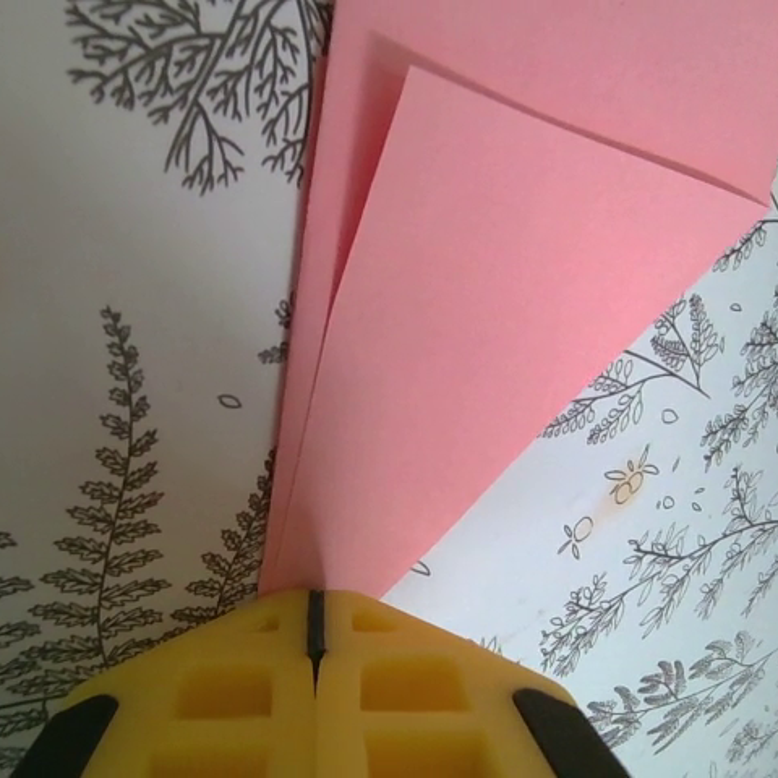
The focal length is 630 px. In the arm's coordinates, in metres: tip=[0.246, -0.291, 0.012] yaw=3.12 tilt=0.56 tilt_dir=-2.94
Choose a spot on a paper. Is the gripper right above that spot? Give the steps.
Paper: at (491, 324)
Spot straight below the gripper: (309, 615)
Offset right in the picture ~ 0.032 m
Offset up in the picture ~ 0.041 m
Picture right, in the arm's axes = (cos(yaw), sin(yaw)) = (cos(3.12), sin(3.12)) = (-1.000, 0.022)
Picture up, in the arm's axes = (-sin(yaw), cos(yaw)) = (-0.022, -1.000)
Move = offset right * picture right + offset up * picture up = 0.032 * (-1.000, 0.022) + 0.041 * (-0.022, -1.000) = (-0.033, -0.040) m
Target = tip + move = (0.246, -0.291) + (-0.033, -0.040) = (0.213, -0.331) m
Length of the move = sqrt((-0.033)**2 + (-0.040)**2) = 0.052 m
Lined up (within 0.02 m)? 0.052 >= 0.02, so no
